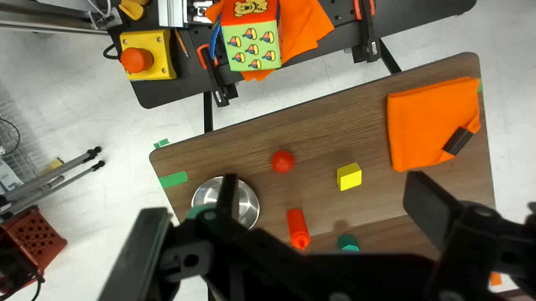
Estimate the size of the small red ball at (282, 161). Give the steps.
Physical span ≈ 4.3 cm
Opposite edges: (271, 161), (294, 161)
Span in the image = 294 - 271 = 23 px
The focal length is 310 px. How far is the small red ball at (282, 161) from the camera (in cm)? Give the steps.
Depth = focal length × physical span / span in the image = 310 × 4.3 / 23 = 58.0 cm
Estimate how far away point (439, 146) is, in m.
0.568
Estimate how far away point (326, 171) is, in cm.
61.3
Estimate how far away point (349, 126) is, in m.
0.581
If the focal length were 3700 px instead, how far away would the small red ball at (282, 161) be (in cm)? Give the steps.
Depth = focal length × physical span / span in the image = 3700 × 4.3 / 23 = 691.7 cm
